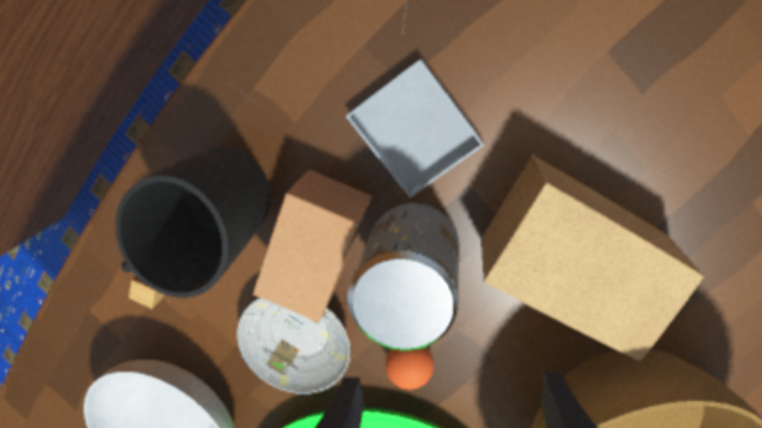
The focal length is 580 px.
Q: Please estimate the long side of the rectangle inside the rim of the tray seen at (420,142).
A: 77 mm
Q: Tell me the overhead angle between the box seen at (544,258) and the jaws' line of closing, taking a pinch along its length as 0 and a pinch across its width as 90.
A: 30°
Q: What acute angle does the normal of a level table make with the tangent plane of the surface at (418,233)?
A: 0°
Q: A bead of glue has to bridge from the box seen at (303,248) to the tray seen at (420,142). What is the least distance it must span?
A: 28 mm
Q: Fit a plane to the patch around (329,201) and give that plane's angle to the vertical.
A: 1°
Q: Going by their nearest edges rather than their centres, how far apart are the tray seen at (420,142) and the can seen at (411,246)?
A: 9 mm
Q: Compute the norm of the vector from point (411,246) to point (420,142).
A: 106 mm
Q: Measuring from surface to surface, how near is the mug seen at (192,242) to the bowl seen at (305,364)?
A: 47 mm
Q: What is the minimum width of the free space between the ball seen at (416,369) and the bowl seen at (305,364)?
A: 31 mm
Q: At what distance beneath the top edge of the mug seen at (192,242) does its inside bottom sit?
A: 104 mm
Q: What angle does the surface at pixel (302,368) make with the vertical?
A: 51°
